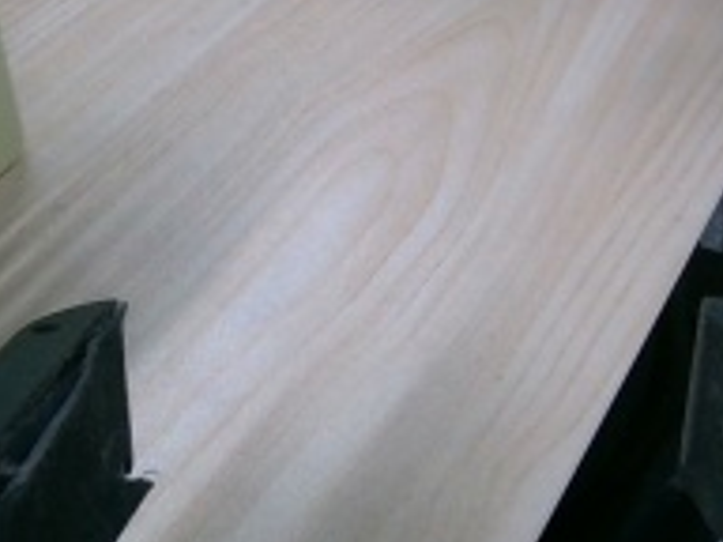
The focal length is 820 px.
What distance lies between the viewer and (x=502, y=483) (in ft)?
0.454

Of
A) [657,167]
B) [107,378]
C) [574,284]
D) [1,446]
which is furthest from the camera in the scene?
[657,167]

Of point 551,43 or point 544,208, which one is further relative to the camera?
point 551,43

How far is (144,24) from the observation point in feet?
0.600

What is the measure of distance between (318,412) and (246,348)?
1.7 cm

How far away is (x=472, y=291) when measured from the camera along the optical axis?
0.158 m

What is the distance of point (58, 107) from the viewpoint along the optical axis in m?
0.167

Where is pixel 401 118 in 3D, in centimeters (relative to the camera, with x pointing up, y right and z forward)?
(3.3, 0.8, 17.9)

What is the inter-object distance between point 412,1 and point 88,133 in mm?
84

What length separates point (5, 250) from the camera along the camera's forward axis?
0.148 meters

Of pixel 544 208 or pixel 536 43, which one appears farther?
pixel 536 43

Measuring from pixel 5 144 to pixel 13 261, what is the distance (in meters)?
0.022

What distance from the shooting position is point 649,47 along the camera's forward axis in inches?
8.00

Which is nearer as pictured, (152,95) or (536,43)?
(152,95)

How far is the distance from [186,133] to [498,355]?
7.7cm

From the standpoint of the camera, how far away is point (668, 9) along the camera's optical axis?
0.212 metres

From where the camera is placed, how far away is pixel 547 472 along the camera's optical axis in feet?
0.461

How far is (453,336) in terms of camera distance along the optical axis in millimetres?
152

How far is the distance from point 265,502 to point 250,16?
0.112 meters

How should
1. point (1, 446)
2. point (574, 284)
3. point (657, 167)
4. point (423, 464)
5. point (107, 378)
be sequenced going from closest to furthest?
point (1, 446), point (107, 378), point (423, 464), point (574, 284), point (657, 167)

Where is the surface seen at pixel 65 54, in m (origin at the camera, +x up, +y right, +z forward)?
(0.046, -0.063, 0.174)

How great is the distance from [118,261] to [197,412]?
33 millimetres

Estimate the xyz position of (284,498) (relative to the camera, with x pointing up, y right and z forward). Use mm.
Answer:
(-37, -13, 132)
